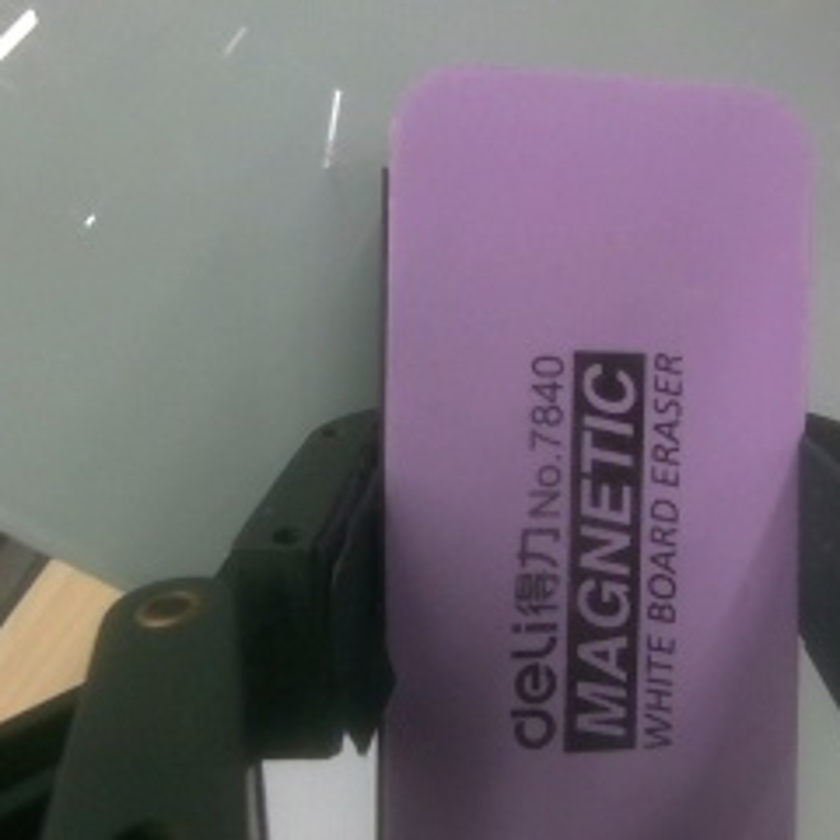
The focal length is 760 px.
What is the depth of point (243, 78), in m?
0.105
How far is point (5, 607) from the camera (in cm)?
135.2
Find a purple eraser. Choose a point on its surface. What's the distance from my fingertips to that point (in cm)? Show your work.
Where the fingertips would meet: at (572, 470), depth ≈ 11.4 cm
Purple eraser: at (603, 229), depth ≈ 8.1 cm
Ahead = object depth − fingertip depth = 8.1 − 11.4 = -3.3 cm
Right of the fingertips ≈ 0.1 cm
Down from the fingertips ≈ -2.8 cm
Total distance = √(ahead² + right² + down²) = √((-3.3)² + 0.1² + (-2.8)²) = 4.3 cm
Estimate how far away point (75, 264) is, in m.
0.092
